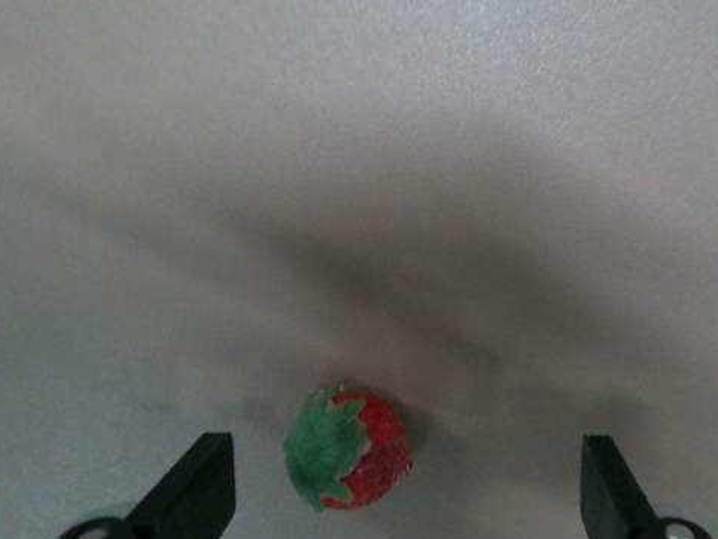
Looking at the gripper, is the strawberry off to its left or its right?
a: left
b: right
a
How much up or down, in tool terms, separates the jaws' aim from the strawberry?
0.2 inches up.
I'd like the distance from the camera to the strawberry.
a: 6.0 inches
b: 10.0 inches
a
